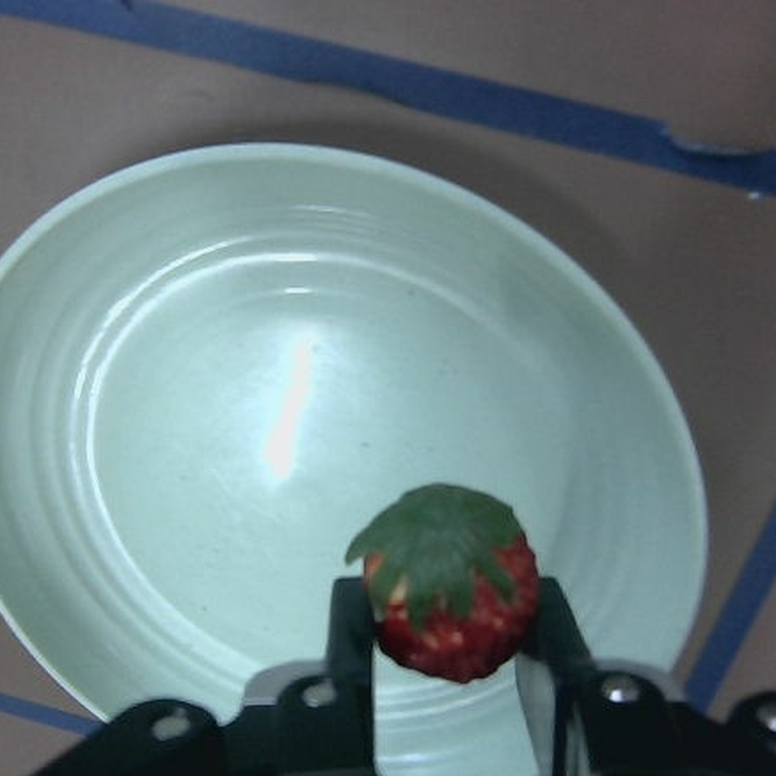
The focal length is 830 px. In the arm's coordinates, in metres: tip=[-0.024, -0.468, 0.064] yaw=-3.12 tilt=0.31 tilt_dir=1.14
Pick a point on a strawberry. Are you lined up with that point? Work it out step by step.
Strawberry: at (444, 583)
Spot straight below the gripper: (472, 456)
Gap right in the image ≈ 0.001 m
Gap up in the image ≈ 0.027 m, ignoring height (the point only appears below the landing spot because of the viewpoint)
Image right, in the arm's axes = (cos(yaw), sin(yaw)) = (cos(-3.12), sin(-3.12)) = (-1.000, -0.022)
Image up, in the arm's axes = (-sin(yaw), cos(yaw)) = (0.022, -1.000)
Move = gap right × image right + gap up × image up = 0.001 × (-1.000, -0.022) + 0.027 × (0.022, -1.000) = (0.000, -0.027) m
Goal = tip + move = (-0.024, -0.468) + (0.000, -0.027) = (-0.024, -0.495) m
Length of the move = √(0.000² + (-0.027)²) = 0.027 m
Lined up (within 0.02 m)? 0.027 ≥ 0.02, so no
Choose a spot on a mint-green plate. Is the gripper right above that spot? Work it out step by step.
Mint-green plate: at (199, 444)
Spot straight below the gripper: (472, 456)
Gap right in the image ≈ -0.075 m
Gap up in the image ≈ -0.002 m
Image right, in the arm's axes = (cos(yaw), sin(yaw)) = (cos(-3.12), sin(-3.12)) = (-1.000, -0.022)
Image up, in the arm's axes = (-sin(yaw), cos(yaw)) = (0.022, -1.000)
Move = gap right × image right + gap up × image up = -0.075 × (-1.000, -0.022) + (-0.002) × (0.022, -1.000) = (0.075, 0.004) m
Goal = tip + move = (-0.024, -0.468) + (0.075, 0.004) = (0.051, -0.464) m
Length of the move = √(0.075² + 0.004²) = 0.075 m
Lined up (within 0.02 m)? 0.075 ≥ 0.02, so no
